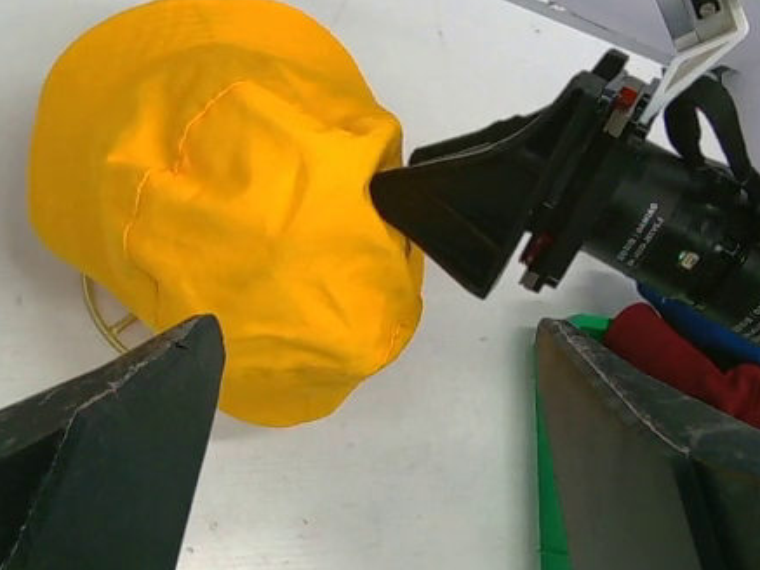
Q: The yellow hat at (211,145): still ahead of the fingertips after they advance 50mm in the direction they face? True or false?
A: true
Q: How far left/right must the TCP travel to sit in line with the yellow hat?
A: 71mm left
